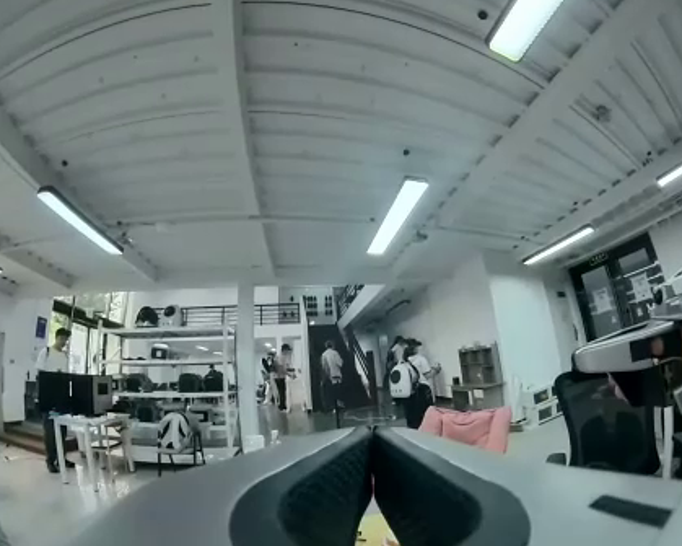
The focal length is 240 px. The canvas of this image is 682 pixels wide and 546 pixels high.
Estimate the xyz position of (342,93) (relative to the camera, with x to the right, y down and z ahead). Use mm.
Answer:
(-12, -1209, 1500)

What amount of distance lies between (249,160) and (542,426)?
459.5cm

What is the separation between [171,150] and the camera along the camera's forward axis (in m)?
1.764

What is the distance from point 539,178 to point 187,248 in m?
4.388

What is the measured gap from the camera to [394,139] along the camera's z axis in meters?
1.859

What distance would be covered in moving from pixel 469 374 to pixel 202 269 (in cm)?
467.2

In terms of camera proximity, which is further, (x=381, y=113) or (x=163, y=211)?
(x=163, y=211)

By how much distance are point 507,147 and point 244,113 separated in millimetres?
2030

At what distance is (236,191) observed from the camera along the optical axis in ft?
7.643

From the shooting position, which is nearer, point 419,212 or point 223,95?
point 223,95

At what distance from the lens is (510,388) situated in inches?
109.31

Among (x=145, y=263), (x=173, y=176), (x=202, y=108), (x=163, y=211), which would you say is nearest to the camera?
(x=202, y=108)

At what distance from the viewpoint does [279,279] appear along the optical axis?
388.2 centimetres

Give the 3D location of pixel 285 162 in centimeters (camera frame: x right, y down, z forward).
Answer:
(-48.1, -95.2, 205.2)

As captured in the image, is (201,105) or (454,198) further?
(454,198)

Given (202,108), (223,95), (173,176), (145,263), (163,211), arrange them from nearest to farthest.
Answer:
(223,95) < (202,108) < (173,176) < (163,211) < (145,263)

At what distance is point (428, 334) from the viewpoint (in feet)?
14.427

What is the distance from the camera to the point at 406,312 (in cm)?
476.4

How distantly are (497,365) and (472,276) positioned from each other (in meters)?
1.507

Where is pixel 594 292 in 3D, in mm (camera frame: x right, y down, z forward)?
(4831, 227, 3301)

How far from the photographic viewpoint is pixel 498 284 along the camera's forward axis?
3425mm

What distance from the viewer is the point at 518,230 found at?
3.127m

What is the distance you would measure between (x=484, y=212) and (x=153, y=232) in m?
4.102
